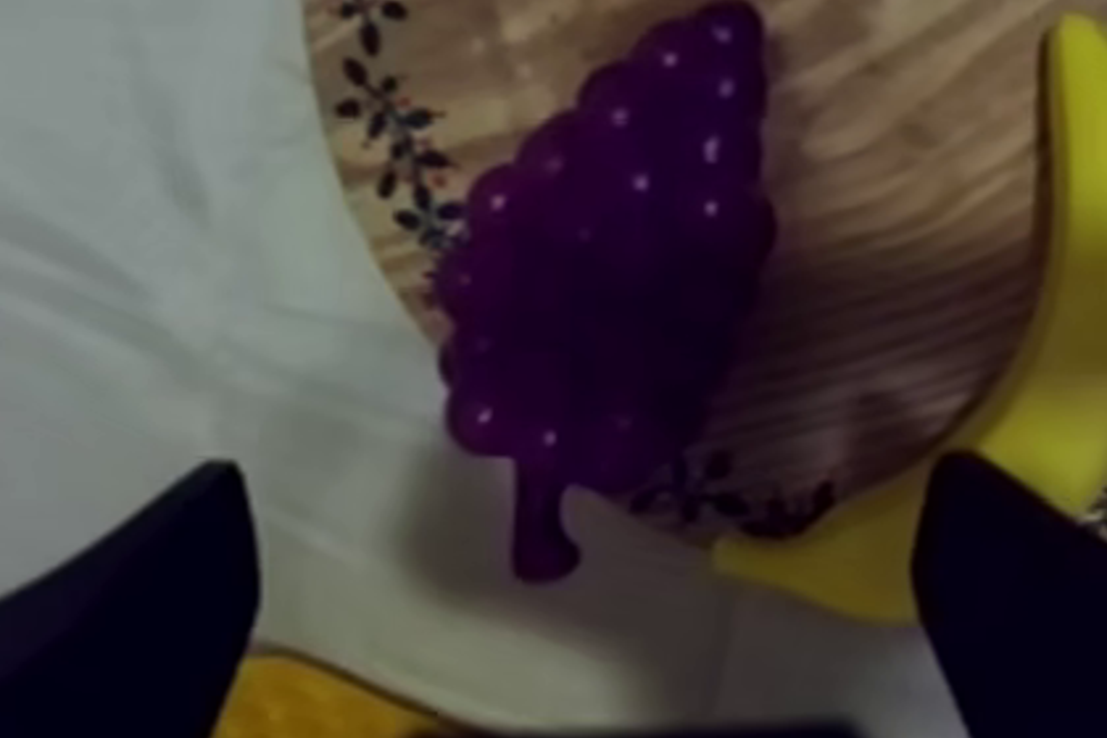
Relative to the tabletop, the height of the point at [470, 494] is 0.0 centimeters.
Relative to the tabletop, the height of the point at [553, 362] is 5.9 centimeters.
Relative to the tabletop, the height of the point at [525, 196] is 5.2 centimeters.
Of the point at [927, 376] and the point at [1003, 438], the point at [927, 376] is lower.
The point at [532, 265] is 5.6 centimeters above the tabletop.
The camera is 25.6 centimeters above the tabletop.
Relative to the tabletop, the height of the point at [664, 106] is 4.1 centimeters.
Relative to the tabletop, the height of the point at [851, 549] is 3.6 centimeters.
